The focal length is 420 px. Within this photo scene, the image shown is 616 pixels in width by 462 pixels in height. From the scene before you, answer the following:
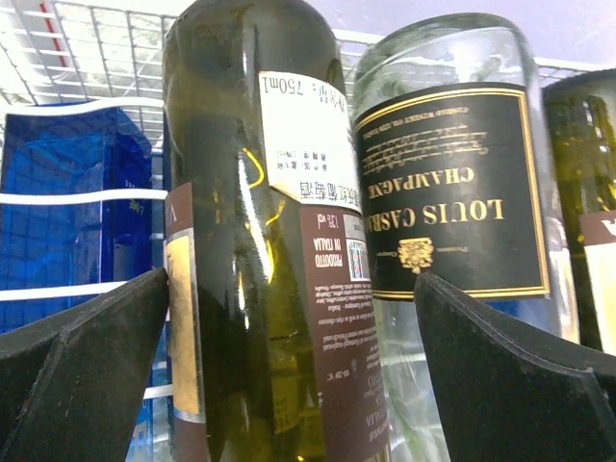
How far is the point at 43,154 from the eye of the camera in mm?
209

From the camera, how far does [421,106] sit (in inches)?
6.33

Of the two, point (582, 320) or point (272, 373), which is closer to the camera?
point (272, 373)

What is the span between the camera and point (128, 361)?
11.7cm

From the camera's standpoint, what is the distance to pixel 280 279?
0.123m

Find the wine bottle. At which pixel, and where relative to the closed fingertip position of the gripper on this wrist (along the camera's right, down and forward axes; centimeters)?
(248,242), offset (-1.1, -1.5, -2.6)

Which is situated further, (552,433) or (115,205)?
(115,205)

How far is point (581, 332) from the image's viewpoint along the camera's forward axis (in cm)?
19.2

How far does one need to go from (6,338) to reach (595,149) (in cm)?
23.7

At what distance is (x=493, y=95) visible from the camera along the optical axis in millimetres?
156

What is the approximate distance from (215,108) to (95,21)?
0.071 meters

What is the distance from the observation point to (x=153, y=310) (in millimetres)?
134

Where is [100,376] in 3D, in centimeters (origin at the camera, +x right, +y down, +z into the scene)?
(-5.1, 3.6, 10.1)

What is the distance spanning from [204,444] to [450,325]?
0.255 ft

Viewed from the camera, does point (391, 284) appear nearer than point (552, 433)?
No

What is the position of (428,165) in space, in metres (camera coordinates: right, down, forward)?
(0.046, -0.025, 0.158)

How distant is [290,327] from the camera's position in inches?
4.78

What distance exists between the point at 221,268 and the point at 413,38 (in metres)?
0.121
